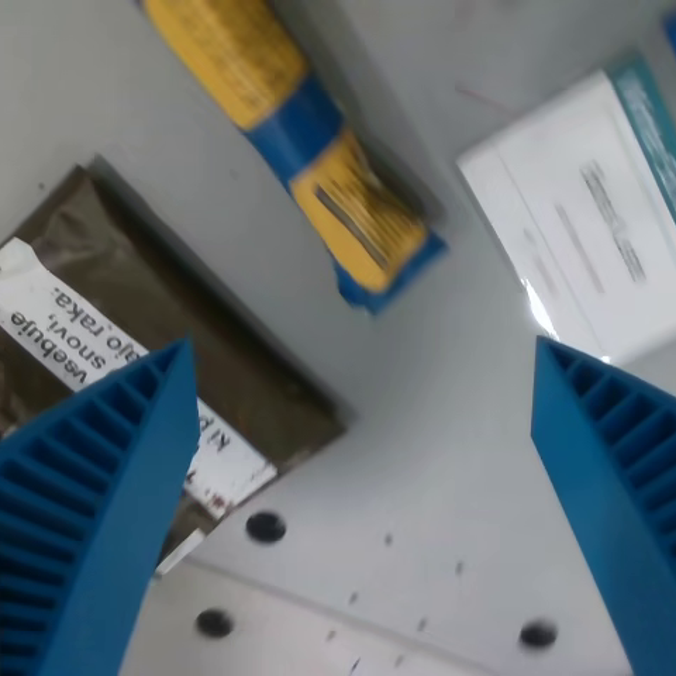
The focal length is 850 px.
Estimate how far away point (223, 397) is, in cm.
34.6
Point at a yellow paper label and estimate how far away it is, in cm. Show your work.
Location: (372, 233)
Opposite edges: (315, 160), (401, 268)
Apparent size = √((401 − 315)² + (268 − 160)²) = 138 px
True size ≈ 4.9 cm
Distance = focal length × true size / apparent size = 850 × 4.9 / 138 = 30.2 cm
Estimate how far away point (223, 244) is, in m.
0.327
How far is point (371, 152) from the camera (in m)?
0.312
